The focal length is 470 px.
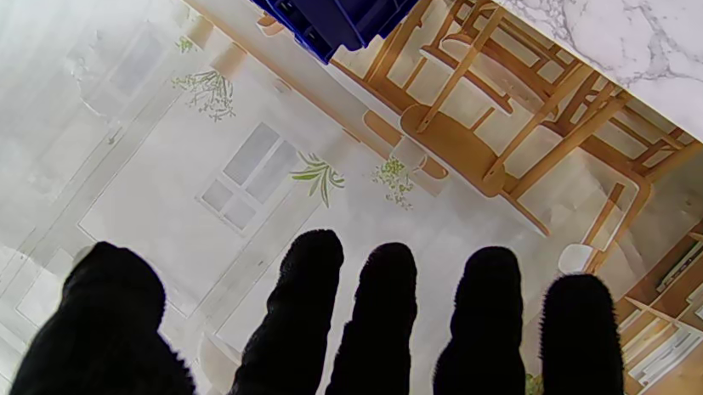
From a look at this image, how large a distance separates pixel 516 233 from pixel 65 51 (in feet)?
2.37

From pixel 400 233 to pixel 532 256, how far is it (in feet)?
0.63

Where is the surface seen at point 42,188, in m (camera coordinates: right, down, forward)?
(-0.472, -0.014, 0.694)

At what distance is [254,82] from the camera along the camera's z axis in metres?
0.70

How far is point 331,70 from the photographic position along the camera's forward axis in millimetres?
694

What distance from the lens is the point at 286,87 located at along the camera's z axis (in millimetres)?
695

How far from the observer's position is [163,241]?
2.232 ft

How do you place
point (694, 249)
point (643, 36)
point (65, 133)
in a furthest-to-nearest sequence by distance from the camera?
point (65, 133), point (694, 249), point (643, 36)

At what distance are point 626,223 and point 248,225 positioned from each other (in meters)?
0.53

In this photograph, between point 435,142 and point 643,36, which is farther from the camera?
point 435,142

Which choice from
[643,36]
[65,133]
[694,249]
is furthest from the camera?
[65,133]

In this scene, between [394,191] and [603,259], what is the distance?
0.30 meters

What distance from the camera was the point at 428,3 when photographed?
666 millimetres

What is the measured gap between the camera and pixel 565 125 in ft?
2.11

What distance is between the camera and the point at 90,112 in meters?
0.70

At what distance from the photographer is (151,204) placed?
0.69 m

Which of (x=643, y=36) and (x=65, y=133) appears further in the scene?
(x=65, y=133)

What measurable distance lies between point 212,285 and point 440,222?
0.34 m

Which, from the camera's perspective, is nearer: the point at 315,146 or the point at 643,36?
the point at 643,36

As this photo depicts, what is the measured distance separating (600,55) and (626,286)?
39.5 cm

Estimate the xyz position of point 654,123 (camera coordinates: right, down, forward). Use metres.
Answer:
(0.391, -0.094, 0.614)

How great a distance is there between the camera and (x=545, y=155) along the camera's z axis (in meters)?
0.66

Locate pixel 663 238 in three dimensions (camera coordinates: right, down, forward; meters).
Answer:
(0.418, 0.056, 0.630)
